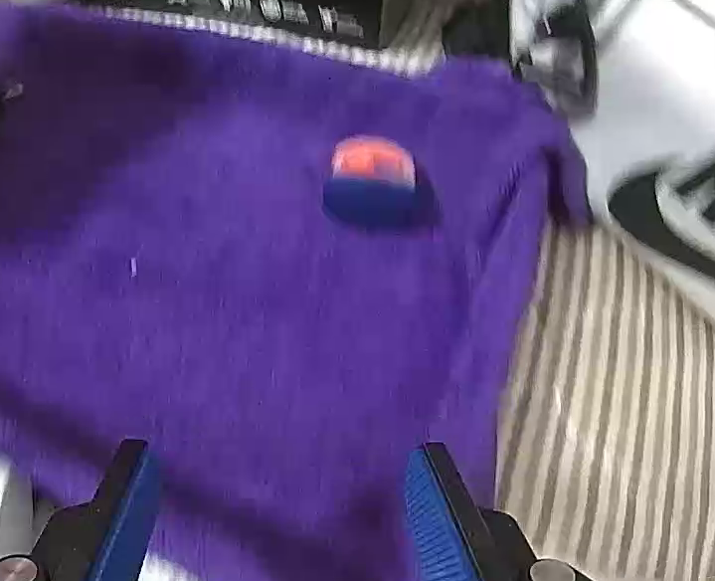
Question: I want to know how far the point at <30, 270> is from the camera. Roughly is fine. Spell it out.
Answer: Twenty-two centimetres

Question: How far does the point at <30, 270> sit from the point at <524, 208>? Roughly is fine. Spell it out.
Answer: Nineteen centimetres

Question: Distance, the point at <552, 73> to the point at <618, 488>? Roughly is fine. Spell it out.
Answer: Fifteen centimetres

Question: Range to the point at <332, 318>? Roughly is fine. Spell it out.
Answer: Twenty-two centimetres

